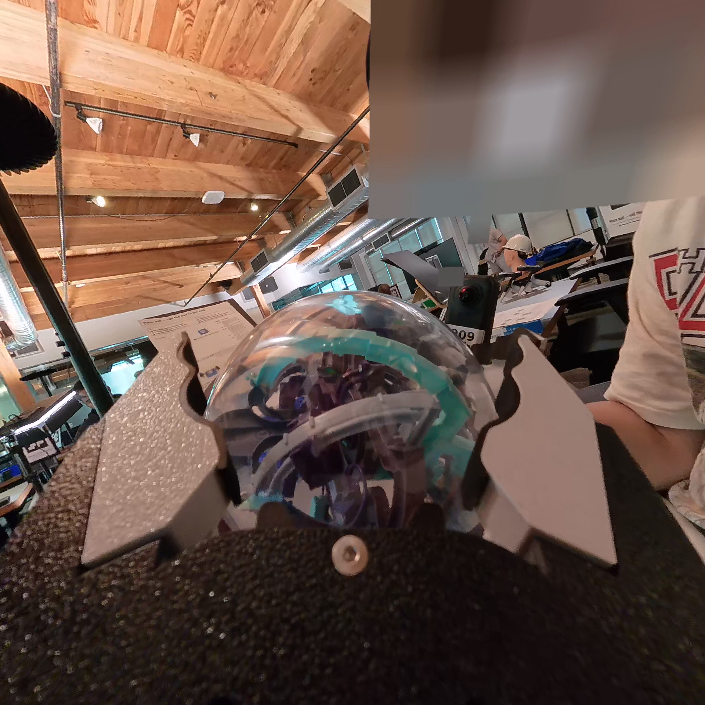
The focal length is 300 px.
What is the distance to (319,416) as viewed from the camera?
118 millimetres

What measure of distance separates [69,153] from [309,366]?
424.5 centimetres

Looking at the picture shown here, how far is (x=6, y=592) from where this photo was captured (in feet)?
0.160

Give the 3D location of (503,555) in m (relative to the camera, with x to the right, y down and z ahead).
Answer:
(0.026, 0.034, 0.050)

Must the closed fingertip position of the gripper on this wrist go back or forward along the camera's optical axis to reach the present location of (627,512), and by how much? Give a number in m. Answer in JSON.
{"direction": "back", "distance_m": 0.092}

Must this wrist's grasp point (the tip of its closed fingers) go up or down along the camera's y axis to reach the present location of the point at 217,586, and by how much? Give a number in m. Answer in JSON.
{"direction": "down", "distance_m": 0.051}

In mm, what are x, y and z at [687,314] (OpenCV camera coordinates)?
(271, -31, 240)

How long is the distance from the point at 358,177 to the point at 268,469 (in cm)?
471.9

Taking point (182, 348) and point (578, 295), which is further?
point (578, 295)

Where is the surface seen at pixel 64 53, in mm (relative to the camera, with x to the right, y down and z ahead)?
(-1841, -1911, 1890)

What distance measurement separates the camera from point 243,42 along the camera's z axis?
2.493 m

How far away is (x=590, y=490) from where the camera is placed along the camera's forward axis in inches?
2.54

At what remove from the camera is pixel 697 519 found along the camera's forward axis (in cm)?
25.5

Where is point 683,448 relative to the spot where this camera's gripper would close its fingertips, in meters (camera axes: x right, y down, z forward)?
(0.336, 0.112, 0.148)

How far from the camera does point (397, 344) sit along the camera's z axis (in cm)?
12.9

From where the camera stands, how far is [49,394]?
4887mm

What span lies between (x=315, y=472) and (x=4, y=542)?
2287 millimetres

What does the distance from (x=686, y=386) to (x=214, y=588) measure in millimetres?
406

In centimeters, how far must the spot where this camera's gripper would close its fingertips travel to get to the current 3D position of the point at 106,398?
110.6

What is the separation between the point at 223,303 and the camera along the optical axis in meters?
1.021

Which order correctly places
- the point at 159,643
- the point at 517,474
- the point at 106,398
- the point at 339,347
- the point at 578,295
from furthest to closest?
the point at 578,295
the point at 106,398
the point at 339,347
the point at 517,474
the point at 159,643

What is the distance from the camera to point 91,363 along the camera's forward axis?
0.927 meters

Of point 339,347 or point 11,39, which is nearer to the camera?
point 339,347

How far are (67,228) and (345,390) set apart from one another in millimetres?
5245

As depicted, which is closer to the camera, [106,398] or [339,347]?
[339,347]

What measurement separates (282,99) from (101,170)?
197.5 centimetres

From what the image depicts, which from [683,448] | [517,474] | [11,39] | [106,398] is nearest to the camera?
[517,474]
